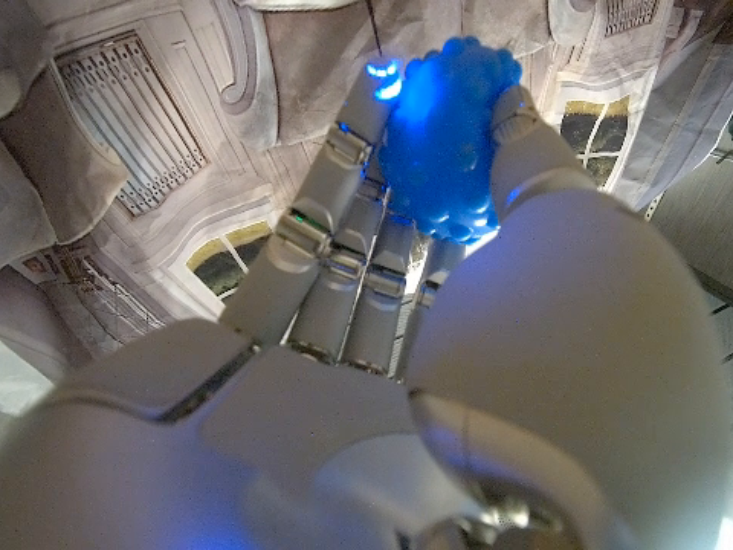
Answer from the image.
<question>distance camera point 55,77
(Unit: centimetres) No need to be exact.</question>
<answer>About 43 cm</answer>
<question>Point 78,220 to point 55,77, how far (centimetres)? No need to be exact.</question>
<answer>About 18 cm</answer>
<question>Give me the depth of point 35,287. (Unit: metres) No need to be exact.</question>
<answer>About 0.63 m</answer>
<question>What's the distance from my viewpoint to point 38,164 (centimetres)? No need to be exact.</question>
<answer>About 51 cm</answer>
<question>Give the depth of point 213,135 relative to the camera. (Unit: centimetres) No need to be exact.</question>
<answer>About 55 cm</answer>
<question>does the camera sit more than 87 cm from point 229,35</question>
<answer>No</answer>
